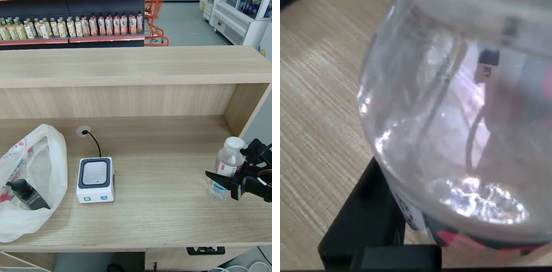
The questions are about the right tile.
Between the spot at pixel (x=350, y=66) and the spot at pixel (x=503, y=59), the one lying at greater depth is the spot at pixel (x=350, y=66).
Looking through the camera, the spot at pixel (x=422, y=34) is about 24.6 cm away.
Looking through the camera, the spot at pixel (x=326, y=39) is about 27.4 cm away.
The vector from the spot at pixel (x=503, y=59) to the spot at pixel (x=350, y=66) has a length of 14.2 cm.
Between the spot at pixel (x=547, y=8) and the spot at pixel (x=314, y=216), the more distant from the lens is the spot at pixel (x=547, y=8).
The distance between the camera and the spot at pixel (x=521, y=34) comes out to 23.0 cm.
